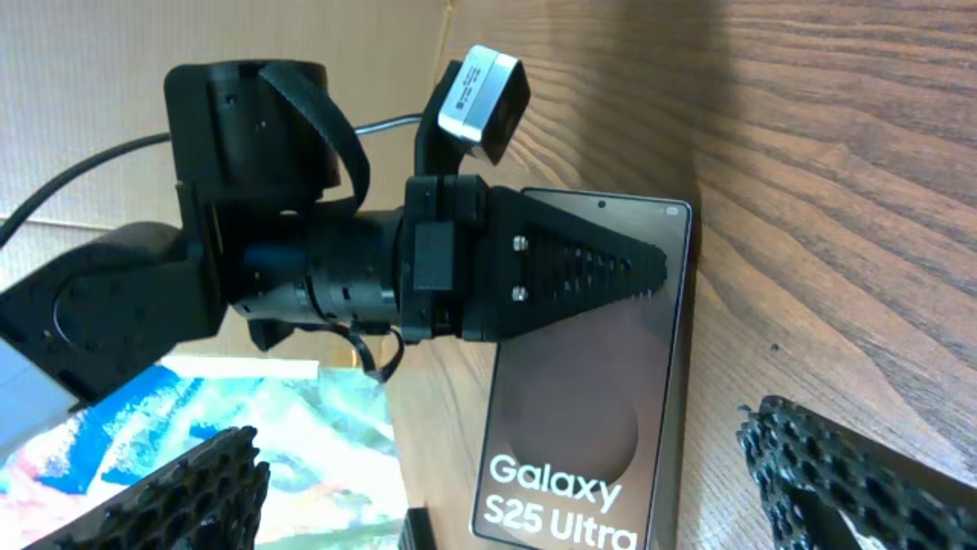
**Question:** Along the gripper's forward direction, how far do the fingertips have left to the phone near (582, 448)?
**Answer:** 9 cm

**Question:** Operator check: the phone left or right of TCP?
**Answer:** right

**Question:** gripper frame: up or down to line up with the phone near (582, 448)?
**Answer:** down

